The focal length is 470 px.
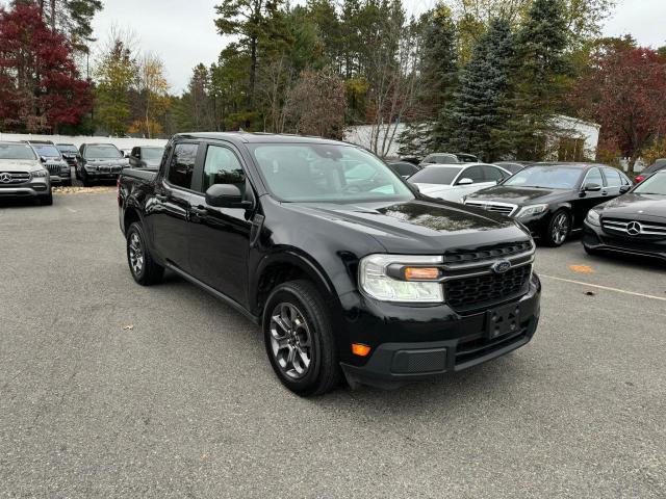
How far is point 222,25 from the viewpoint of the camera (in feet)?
119

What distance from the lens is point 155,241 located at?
5090mm

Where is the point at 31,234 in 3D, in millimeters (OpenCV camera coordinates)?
(-5687, -285, 8875)

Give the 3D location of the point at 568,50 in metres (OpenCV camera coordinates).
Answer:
(19.02, -16.08, 37.94)

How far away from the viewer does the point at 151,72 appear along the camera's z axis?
42.1 metres

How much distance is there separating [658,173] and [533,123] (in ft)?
71.8

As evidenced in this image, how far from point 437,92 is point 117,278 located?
1185 inches

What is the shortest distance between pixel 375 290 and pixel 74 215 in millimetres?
10970

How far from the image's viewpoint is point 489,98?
28797mm

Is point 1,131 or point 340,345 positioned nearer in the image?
point 340,345

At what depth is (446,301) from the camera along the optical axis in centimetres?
271

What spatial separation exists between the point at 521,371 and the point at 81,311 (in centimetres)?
415

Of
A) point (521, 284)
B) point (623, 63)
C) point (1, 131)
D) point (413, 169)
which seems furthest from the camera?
point (1, 131)

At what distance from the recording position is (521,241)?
320cm

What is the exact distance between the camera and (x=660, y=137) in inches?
1198

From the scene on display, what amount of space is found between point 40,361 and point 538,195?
813 cm

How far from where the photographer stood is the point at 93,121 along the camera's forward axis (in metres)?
38.9

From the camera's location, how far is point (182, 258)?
4.52m

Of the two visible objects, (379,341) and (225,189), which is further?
(225,189)

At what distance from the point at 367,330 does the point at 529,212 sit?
22.1 feet

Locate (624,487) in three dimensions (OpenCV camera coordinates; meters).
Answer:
(1.45, 1.18, 2.33)

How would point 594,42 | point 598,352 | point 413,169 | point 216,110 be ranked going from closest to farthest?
point 598,352 < point 413,169 < point 594,42 < point 216,110
